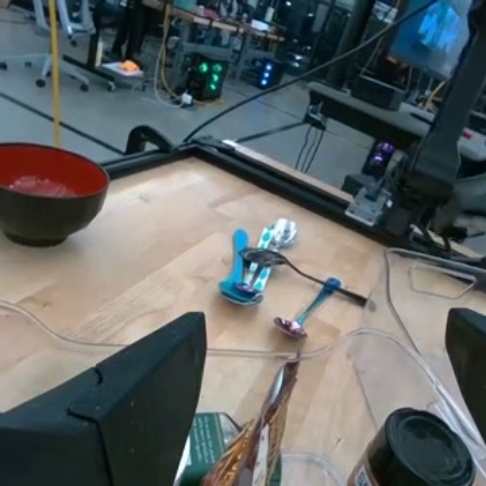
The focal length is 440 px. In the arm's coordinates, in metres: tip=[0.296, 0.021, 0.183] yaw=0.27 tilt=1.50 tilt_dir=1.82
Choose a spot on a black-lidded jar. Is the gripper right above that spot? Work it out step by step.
Black-lidded jar: pixel (416, 454)
Going straight down, the gripper lands: below the image
Error right in the image ≈ 0.082 m
Error up in the image ≈ 0.049 m
Image right, in the arm's axes = (cos(yaw), sin(yaw)) = (cos(0.27), sin(0.27)) = (0.964, 0.267)
Image up, in the arm's axes = (-sin(yaw), cos(yaw)) = (-0.267, 0.964)
Move = error right × image right + error up × image up = 0.082 × (0.964, 0.267) + 0.049 × (-0.267, 0.964) = (0.066, 0.069) m
New position = tip + move = (0.296, 0.021) + (0.066, 0.069) = (0.362, 0.090) m
Distance to move = √(0.066² + 0.069²) = 0.095 m
Lined up (within 0.02 m)? 0.095 ≥ 0.02, so no
